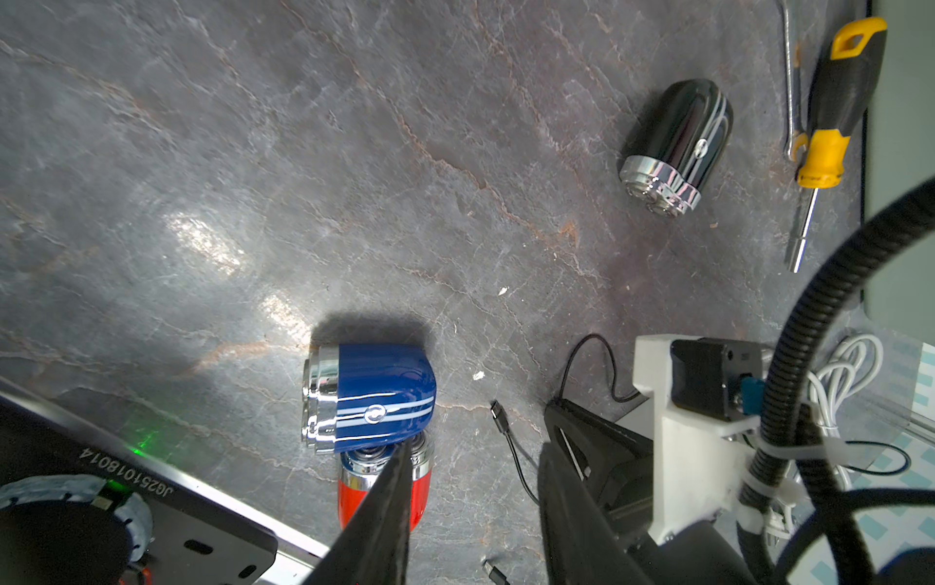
Please report the up or down distance, in the wrist camera image, between the gripper's pointing line and the red shaver at (420, 489). [cm]
=> Down: 11.2 centimeters.
Tell me which way, left or right, the TCP should go for the red shaver at (420, 489).
=> Left.
Depth to the red shaver at (420, 489), please. [cm]
=> ~20.4 centimeters.
Does the blue shaver at (369, 398) lie closer than 7 centimeters to the tips of the claw? (Y/N)
=> N.
